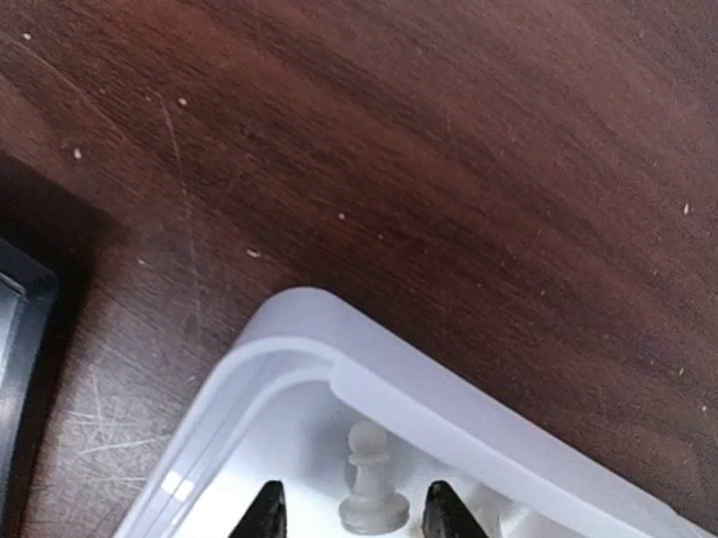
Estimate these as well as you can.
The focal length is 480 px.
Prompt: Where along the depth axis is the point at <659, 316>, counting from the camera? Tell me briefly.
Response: Close to 10.7 centimetres.

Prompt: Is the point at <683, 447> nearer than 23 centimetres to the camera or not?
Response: Yes.

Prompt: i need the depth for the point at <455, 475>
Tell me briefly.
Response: About 10.5 centimetres.

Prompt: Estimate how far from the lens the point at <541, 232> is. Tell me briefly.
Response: Approximately 10.2 centimetres.

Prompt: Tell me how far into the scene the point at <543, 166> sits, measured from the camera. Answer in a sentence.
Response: I'd estimate 10.0 centimetres.

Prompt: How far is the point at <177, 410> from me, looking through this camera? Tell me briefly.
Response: 10.3 centimetres.

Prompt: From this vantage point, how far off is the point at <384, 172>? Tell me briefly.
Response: Estimated at 9.8 centimetres.

